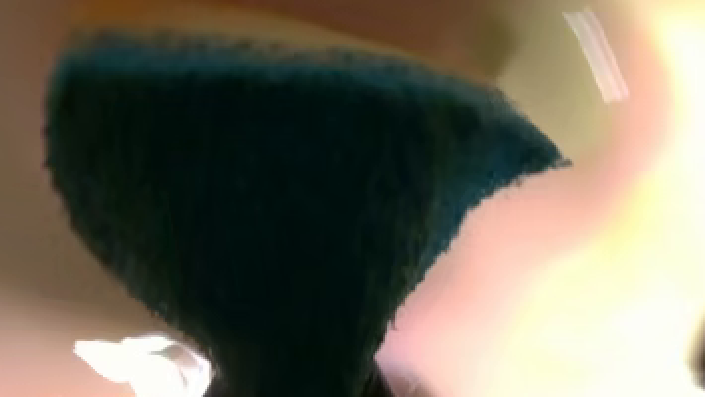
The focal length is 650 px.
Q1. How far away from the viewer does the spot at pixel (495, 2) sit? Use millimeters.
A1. 85 mm.

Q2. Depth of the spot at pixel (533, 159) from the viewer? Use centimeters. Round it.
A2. 10 cm.

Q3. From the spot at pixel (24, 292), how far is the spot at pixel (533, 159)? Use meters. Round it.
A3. 0.08 m.

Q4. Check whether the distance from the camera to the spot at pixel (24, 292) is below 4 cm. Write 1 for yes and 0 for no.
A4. 0

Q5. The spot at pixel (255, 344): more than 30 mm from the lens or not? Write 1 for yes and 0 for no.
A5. 1

